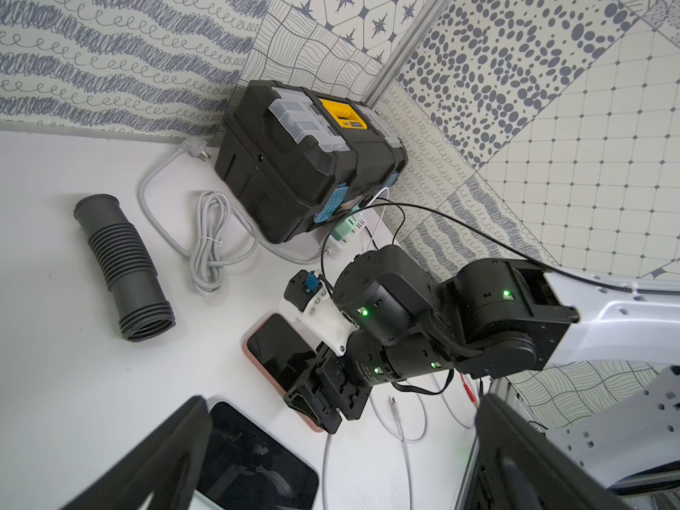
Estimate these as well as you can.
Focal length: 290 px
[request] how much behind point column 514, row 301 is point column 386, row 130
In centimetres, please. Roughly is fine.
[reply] Estimated 48 cm.
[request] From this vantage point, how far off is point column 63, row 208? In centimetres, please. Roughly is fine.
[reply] Approximately 34 cm.
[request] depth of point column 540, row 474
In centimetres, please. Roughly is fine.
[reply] The depth is 7 cm.
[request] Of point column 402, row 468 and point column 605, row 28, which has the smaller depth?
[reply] Should be point column 402, row 468.
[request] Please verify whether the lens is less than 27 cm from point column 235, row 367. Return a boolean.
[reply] false
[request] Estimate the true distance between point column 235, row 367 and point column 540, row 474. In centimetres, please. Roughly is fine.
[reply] roughly 34 cm
